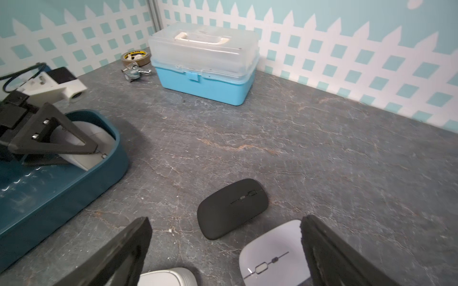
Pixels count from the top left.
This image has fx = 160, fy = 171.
<question>quick one: wrist camera frame, up or down for the fingers to point at the storage box at <204, 58></question>
<answer>up</answer>
<question>quick one: wrist camera frame, up or down for the fingers to point at the white mouse at <272, 261></question>
<answer>down</answer>
<question>Determine if the storage box at <204, 58> is positioned left of the end effector.</question>
<answer>yes</answer>
